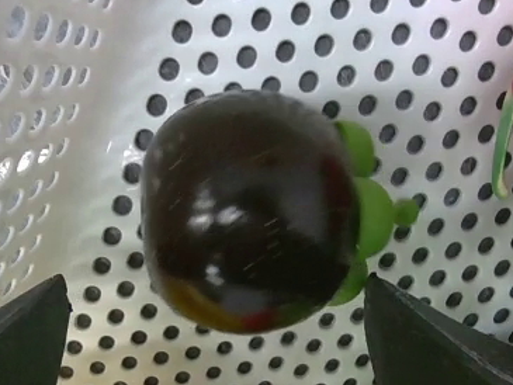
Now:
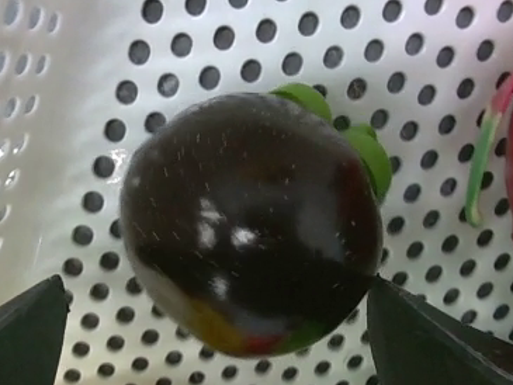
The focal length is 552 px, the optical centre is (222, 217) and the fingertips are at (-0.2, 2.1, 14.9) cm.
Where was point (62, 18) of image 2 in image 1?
[103, 34]
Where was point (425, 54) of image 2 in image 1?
[448, 37]
